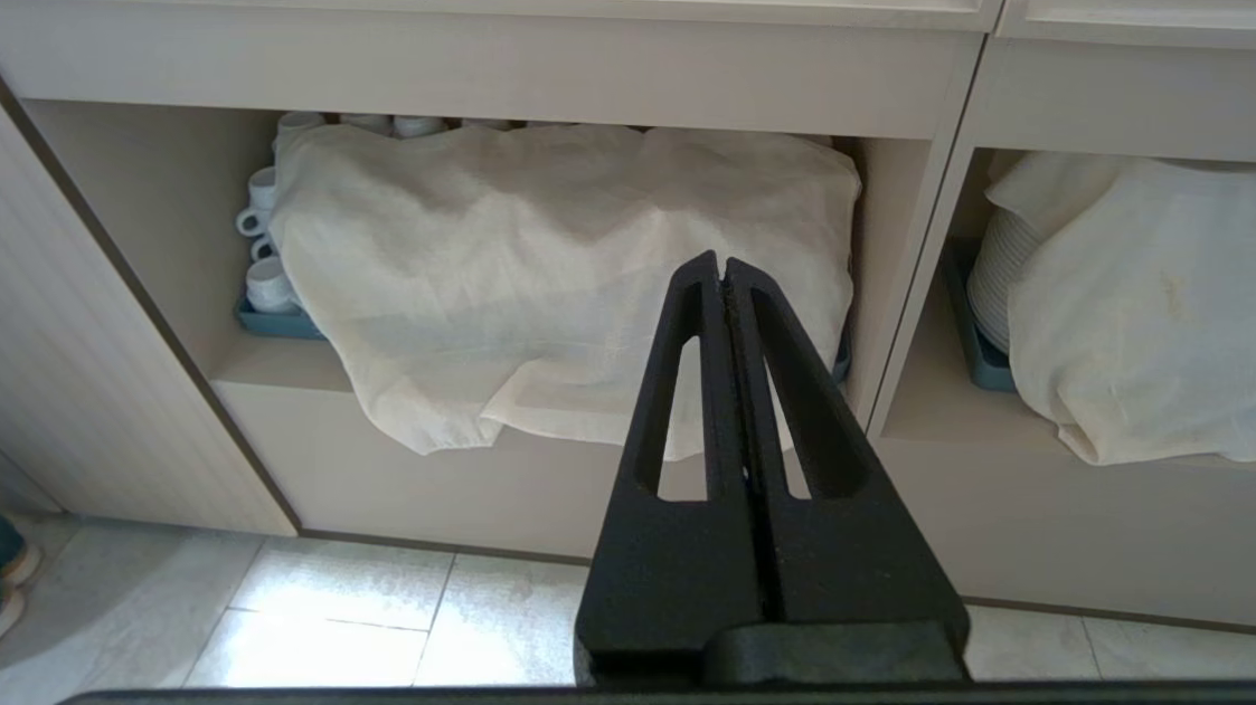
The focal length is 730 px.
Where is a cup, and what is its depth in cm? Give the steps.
Pixel: (272, 298)
Endpoints: (255, 263), (280, 313)
Size in pixels = √((280 − 255)² + (313 − 263)²) = 56 px
Physical size ≈ 7.2 cm
Distance = focal length × physical size / size in pixels = 730 × 7.2 / 56 = 93.9 cm
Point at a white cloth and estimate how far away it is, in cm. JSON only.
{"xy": [485, 245], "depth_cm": 85.3}
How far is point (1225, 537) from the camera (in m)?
0.912
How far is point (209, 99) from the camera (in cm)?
63.0
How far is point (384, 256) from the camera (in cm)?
87.9
